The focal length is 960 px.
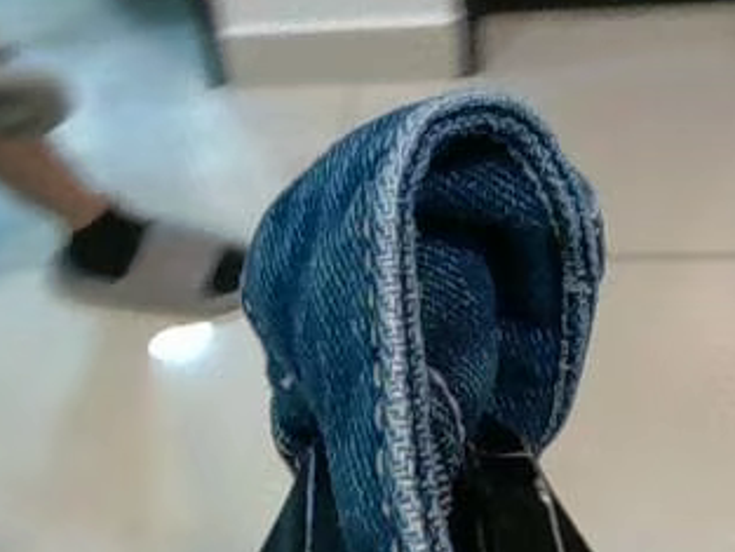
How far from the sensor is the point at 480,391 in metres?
0.101

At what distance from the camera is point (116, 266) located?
1066mm

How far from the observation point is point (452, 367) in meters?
0.096

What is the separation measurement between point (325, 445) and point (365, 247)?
0.061 ft

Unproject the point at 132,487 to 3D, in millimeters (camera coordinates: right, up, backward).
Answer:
(-233, -210, -939)

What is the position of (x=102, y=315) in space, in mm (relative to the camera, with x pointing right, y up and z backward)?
(-306, -46, -1098)

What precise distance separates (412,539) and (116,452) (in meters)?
0.950

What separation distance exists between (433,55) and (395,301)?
124.1cm

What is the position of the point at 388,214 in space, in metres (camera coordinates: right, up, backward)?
(0.002, 0.005, -0.078)

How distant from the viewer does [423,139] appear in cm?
8.4

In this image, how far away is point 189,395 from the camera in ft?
3.303

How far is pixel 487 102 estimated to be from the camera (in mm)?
89

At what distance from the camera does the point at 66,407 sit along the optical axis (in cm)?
101.4

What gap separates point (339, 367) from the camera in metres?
0.081

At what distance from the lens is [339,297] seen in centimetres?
8.2
